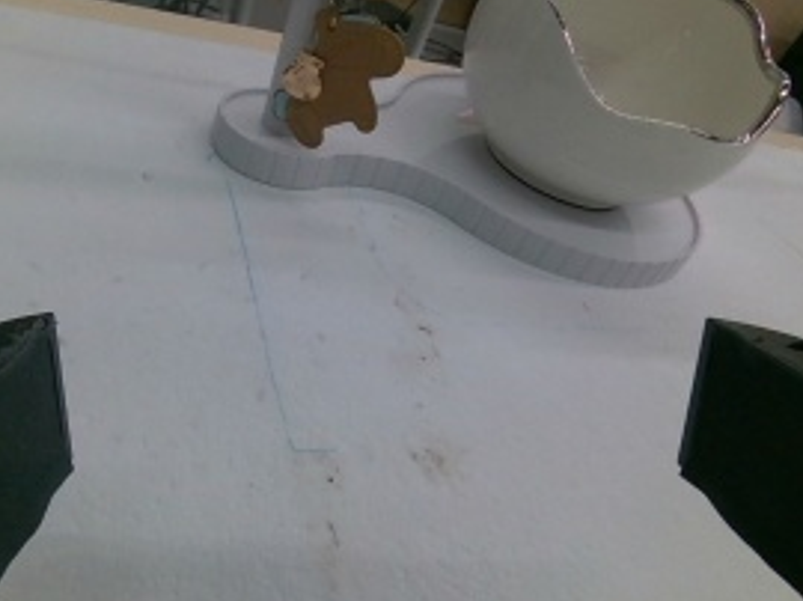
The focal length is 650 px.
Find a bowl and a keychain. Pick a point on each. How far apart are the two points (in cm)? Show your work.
Bowl: at (631, 87), depth ≈ 33.4 cm
Keychain: at (355, 55), depth ≈ 23.7 cm
Difference in the image plane ≈ 15.2 cm
Depth difference = 33.4 - 23.7 = 9.7 cm
Distance = √(difference in the image plane² + depth difference²) = √(15.2² + 9.7²) = 18.0 cm
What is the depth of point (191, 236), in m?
0.235
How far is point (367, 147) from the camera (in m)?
0.288
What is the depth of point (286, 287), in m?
0.230
